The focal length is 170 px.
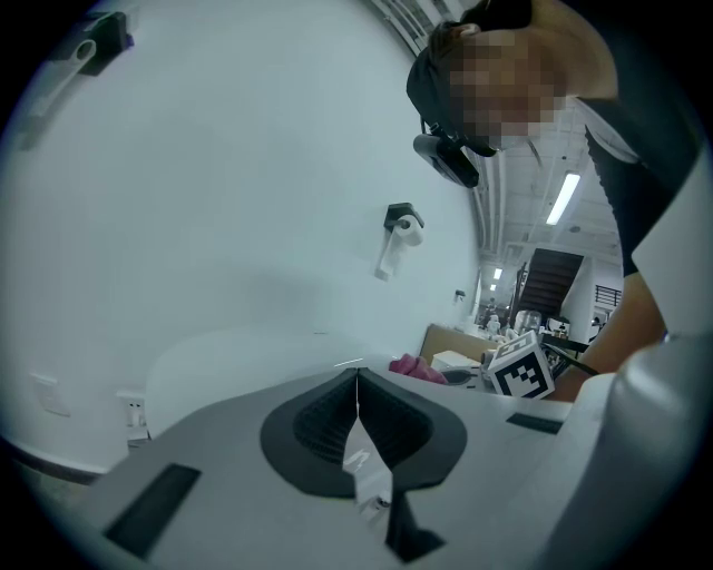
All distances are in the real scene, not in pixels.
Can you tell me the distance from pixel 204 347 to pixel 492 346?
4.640 feet

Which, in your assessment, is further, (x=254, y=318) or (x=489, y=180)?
(x=489, y=180)

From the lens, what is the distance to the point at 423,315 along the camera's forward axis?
1.11 m

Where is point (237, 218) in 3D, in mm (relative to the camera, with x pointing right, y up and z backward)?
(-235, 137, -287)

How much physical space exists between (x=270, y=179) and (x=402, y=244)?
0.58 meters

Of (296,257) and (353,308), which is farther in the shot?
(353,308)

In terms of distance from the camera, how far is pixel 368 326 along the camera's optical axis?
2.157 feet

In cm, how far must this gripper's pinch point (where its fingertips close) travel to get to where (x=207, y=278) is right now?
33.6

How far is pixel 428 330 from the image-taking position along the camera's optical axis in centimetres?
123.1

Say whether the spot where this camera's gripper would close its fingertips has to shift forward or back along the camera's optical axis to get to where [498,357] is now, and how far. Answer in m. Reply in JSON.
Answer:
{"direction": "forward", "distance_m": 0.051}

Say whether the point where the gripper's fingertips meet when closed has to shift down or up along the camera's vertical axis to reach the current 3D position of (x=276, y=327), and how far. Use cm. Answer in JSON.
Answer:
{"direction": "down", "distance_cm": 4.8}

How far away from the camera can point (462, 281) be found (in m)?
2.13

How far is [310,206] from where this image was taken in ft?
1.32

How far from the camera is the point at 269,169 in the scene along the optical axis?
0.31 m

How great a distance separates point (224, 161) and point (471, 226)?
3001 millimetres

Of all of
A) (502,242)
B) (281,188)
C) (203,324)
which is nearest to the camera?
(203,324)

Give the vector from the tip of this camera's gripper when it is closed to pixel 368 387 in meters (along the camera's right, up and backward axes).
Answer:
(0.000, -0.007, 0.019)

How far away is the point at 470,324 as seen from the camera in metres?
1.22

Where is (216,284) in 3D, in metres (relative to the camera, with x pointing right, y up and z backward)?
(-0.271, 0.004, -0.278)

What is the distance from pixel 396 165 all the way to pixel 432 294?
90.3 cm

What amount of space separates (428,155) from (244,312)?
43.3 cm

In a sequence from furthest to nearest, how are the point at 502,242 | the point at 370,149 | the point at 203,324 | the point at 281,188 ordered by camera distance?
1. the point at 502,242
2. the point at 370,149
3. the point at 281,188
4. the point at 203,324

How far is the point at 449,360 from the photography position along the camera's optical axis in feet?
2.75

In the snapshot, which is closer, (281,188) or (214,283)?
(214,283)

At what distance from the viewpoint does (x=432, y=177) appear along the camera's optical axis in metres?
0.94

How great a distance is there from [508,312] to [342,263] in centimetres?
505.1

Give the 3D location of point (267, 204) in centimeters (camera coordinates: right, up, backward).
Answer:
(-19.0, 18.0, -32.5)
